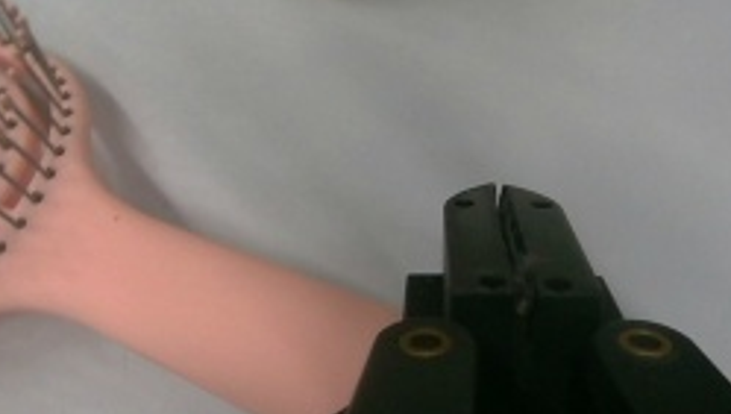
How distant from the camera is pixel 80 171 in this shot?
0.125m

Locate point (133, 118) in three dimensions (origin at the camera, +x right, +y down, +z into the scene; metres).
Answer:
(-0.049, -0.019, 0.142)

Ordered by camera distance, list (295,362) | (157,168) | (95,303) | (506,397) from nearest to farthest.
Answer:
(506,397) → (295,362) → (95,303) → (157,168)

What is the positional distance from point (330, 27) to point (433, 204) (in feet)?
0.165

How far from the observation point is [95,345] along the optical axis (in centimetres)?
12.3

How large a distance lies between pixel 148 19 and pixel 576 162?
0.339 feet

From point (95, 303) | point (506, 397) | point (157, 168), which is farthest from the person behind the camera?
point (157, 168)

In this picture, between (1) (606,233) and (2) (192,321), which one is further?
(1) (606,233)

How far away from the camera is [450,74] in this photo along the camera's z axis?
0.488 ft

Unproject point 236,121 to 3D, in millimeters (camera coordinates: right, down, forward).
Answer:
(-27, -18, 142)

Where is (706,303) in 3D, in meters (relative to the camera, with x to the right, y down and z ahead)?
(0.072, 0.021, 0.128)

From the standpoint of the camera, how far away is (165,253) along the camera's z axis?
119 mm

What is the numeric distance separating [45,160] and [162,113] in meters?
0.027

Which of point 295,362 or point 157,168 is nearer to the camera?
point 295,362

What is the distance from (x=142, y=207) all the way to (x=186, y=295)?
2.9 cm

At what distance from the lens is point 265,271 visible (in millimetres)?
104

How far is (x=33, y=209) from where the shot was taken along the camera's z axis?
4.77 inches

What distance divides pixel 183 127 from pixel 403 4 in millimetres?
60

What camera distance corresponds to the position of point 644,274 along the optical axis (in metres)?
0.131

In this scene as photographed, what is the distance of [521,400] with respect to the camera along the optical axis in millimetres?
70

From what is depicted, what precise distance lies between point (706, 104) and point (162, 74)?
0.128m

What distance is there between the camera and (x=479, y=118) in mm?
144

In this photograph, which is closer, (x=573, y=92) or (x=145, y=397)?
(x=145, y=397)
